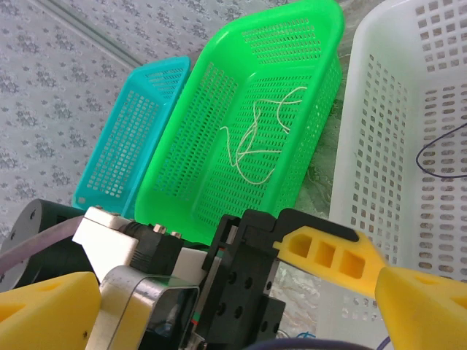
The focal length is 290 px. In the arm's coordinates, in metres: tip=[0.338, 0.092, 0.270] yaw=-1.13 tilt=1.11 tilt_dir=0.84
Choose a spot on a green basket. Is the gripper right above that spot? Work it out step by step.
Green basket: at (182, 190)
Spot straight below the gripper: (404, 316)
Gap right in the picture: about -0.291 m
Gap up in the picture: about 0.217 m
Picture right, in the arm's axes = (cos(yaw), sin(yaw)) = (cos(-1.13), sin(-1.13)) = (0.427, -0.904)
Picture up, in the arm's axes = (-sin(yaw), cos(yaw)) = (0.904, 0.427)
Move = gap right * picture right + gap up * picture up = -0.291 * (0.427, -0.904) + 0.217 * (0.904, 0.427) = (0.072, 0.356) m
Goal = tip + move = (0.338, 0.092) + (0.072, 0.356) = (0.410, 0.448) m
Distance to move = sqrt(0.072^2 + 0.356^2) = 0.363 m
Lined up (within 0.02 m)? 0.363 >= 0.02, so no
